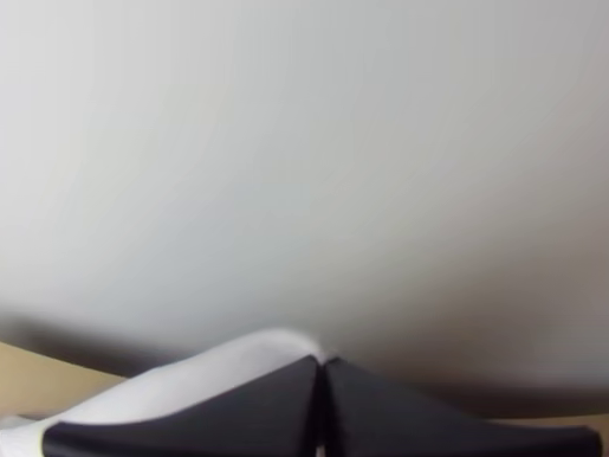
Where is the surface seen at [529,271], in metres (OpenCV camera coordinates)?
(0.294, 0.052, 0.476)

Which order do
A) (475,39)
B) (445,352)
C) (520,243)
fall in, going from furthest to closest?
1. (445,352)
2. (520,243)
3. (475,39)

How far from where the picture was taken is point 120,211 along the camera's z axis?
1.535 ft

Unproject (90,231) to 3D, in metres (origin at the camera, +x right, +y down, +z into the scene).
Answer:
(-0.281, 0.000, 0.485)

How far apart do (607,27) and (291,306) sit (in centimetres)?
51.3

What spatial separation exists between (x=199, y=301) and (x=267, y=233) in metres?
0.146

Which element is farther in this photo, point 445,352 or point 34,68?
point 445,352

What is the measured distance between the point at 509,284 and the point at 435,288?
10.4 cm

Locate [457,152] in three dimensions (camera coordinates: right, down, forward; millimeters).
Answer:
(159, -82, 404)

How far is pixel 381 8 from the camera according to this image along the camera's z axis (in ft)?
1.110

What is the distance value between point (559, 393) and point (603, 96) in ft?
1.795

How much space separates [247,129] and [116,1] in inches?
7.97

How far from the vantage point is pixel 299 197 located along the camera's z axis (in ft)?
1.453

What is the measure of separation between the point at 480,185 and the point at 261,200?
0.243 meters

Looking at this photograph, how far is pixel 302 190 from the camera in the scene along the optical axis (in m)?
0.439

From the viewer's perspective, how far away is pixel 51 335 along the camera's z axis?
1.954ft

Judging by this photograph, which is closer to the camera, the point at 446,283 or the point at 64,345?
the point at 446,283

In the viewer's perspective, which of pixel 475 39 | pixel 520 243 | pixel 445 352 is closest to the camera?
pixel 475 39

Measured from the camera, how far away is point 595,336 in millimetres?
536

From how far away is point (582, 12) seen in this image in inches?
12.10

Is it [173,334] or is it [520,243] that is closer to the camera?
[520,243]

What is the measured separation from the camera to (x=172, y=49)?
369mm

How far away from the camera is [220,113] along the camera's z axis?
402 millimetres
